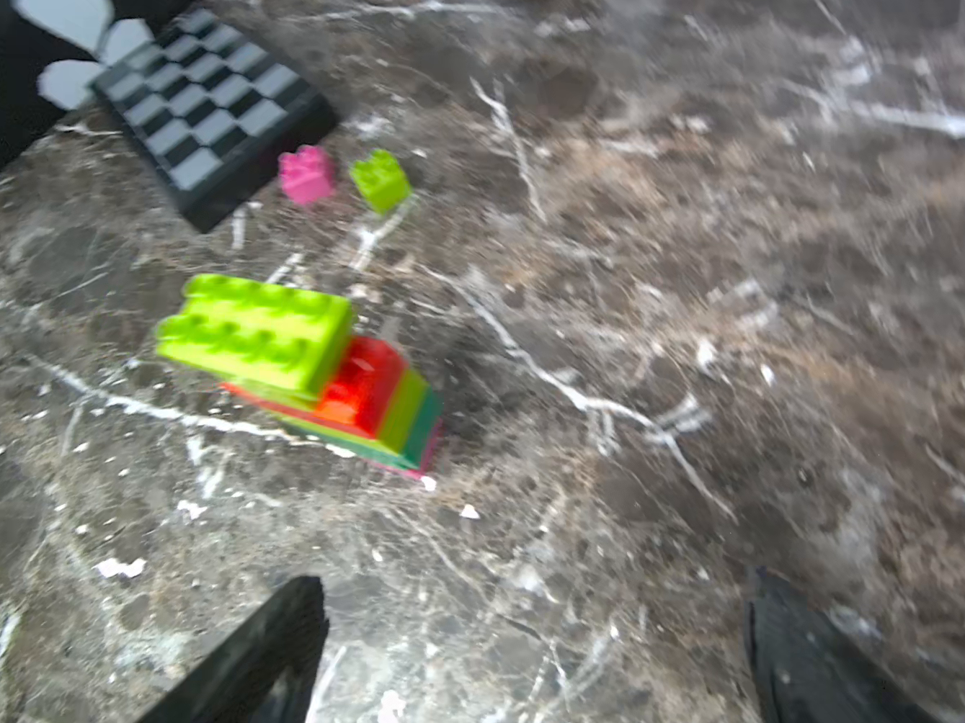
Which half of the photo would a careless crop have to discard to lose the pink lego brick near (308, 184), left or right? left
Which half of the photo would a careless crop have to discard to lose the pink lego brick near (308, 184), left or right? left
